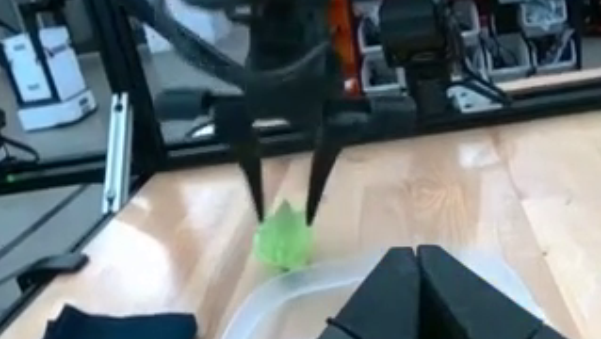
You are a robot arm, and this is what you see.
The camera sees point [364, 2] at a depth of 2282 mm.
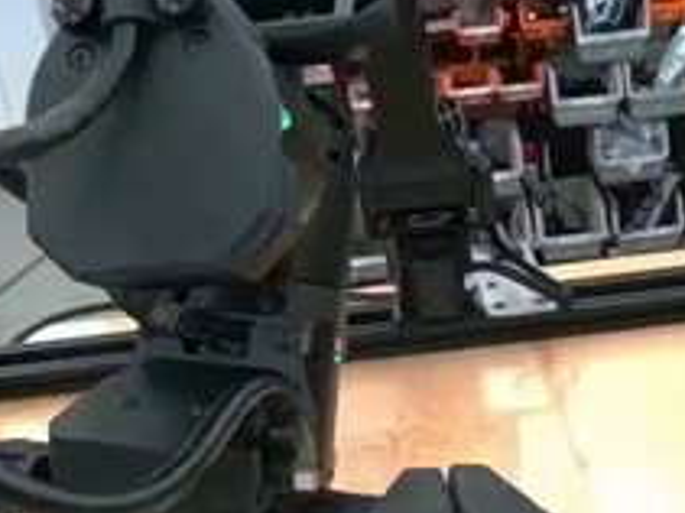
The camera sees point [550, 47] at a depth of 2262 mm.
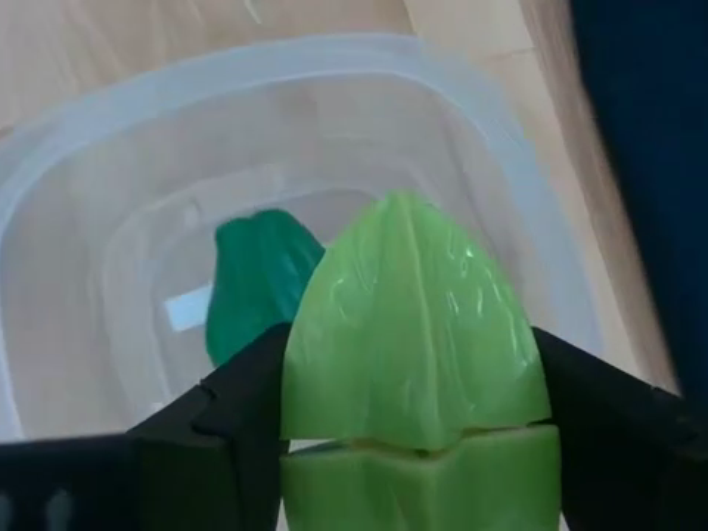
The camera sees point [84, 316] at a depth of 161 mm.
